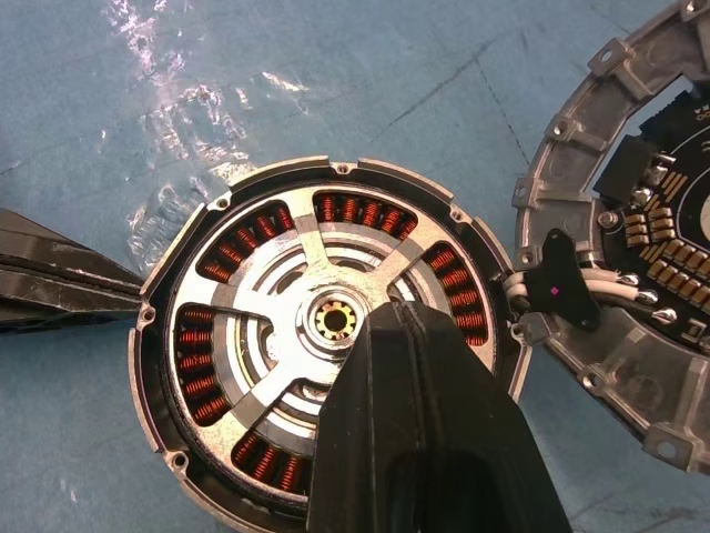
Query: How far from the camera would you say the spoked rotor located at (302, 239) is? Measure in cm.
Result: 11.6 centimetres
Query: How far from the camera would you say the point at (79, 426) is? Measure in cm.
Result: 12.6 centimetres
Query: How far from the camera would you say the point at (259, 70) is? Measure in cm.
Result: 17.5 centimetres
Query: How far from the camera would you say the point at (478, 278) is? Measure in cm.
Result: 11.5 centimetres
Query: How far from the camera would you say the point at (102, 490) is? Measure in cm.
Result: 12.2 centimetres
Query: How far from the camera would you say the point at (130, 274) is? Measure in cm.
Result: 11.9 centimetres
